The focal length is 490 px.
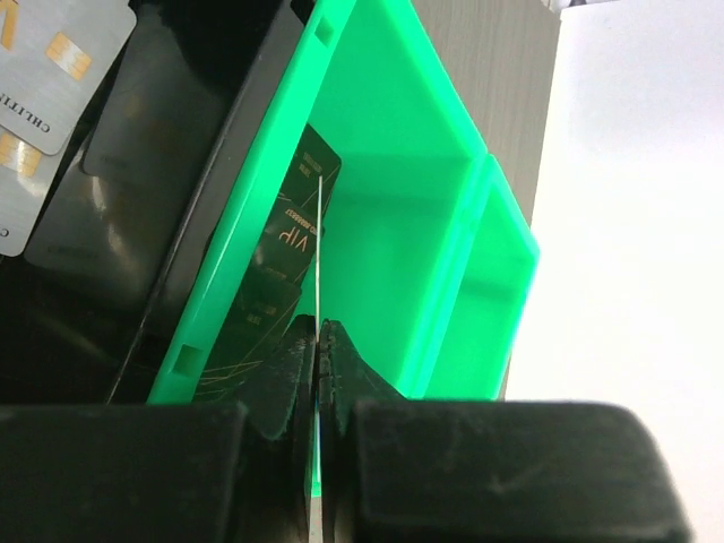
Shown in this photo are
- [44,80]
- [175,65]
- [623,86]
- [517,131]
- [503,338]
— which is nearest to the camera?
[44,80]

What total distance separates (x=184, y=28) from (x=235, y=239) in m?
0.096

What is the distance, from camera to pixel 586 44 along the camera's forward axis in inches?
21.08

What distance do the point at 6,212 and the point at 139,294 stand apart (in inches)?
2.04

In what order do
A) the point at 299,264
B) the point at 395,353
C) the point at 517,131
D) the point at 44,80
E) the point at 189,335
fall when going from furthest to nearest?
the point at 517,131, the point at 299,264, the point at 395,353, the point at 44,80, the point at 189,335

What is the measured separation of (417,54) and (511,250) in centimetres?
16.2

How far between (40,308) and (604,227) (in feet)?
1.789

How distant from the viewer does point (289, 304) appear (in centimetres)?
22.8

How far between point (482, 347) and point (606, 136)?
1.176 ft

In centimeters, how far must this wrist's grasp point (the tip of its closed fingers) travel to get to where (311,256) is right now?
9.2

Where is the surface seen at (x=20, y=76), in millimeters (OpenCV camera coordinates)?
(-94, -54, 127)

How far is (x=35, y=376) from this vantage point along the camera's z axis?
0.149 meters

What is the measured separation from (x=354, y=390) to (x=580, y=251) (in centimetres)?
53.5

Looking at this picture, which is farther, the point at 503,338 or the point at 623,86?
the point at 623,86

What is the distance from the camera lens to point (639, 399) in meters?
0.554

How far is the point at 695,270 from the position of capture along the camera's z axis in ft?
1.680

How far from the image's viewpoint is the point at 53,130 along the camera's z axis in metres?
0.137

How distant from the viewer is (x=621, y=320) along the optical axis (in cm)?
55.3

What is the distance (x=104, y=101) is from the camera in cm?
14.7

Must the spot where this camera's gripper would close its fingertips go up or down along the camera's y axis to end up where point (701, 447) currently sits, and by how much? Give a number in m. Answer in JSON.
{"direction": "down", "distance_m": 0.163}

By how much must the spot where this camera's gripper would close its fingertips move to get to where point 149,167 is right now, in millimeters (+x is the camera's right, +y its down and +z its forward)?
(-59, -55, 15)

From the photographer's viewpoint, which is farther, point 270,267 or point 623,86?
point 623,86

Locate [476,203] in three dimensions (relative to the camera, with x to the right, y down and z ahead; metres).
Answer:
(0.050, -0.030, 0.219)

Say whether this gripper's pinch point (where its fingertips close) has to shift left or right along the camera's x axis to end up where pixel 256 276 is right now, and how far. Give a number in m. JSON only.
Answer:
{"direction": "left", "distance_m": 0.031}

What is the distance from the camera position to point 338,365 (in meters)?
0.104

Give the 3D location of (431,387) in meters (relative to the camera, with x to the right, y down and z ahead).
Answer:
(0.040, 0.067, 0.288)

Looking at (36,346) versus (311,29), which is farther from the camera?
(36,346)
